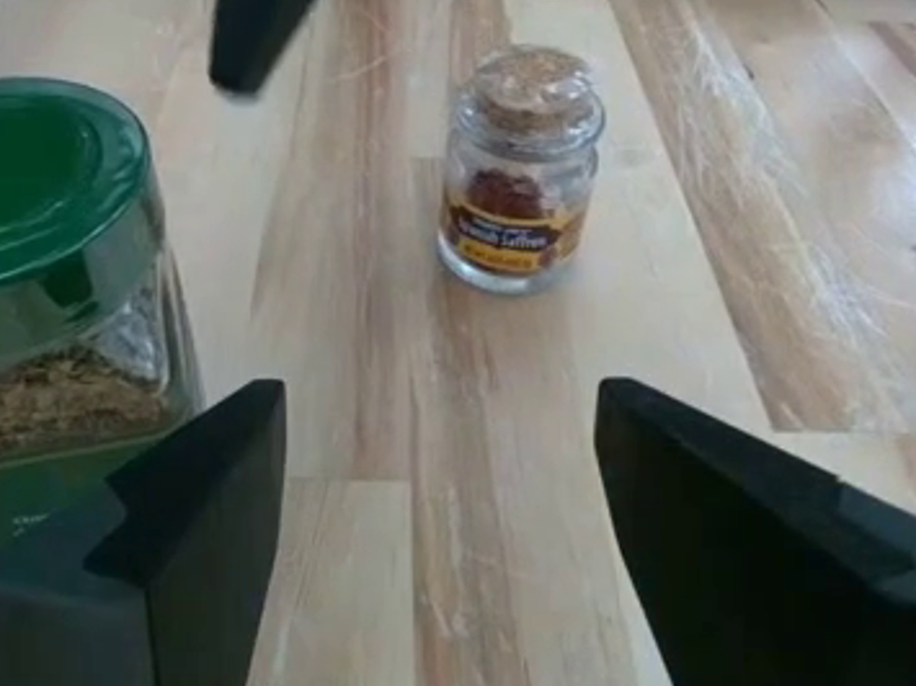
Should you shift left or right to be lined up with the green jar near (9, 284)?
Left
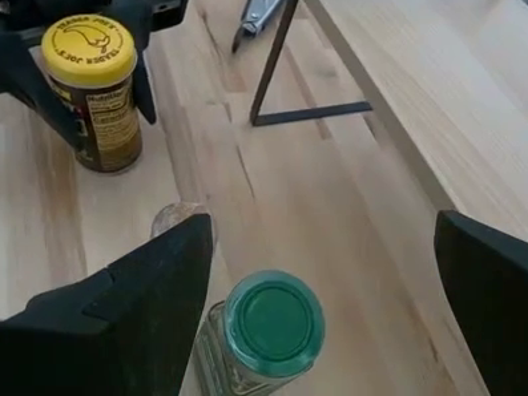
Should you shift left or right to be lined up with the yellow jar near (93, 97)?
Left
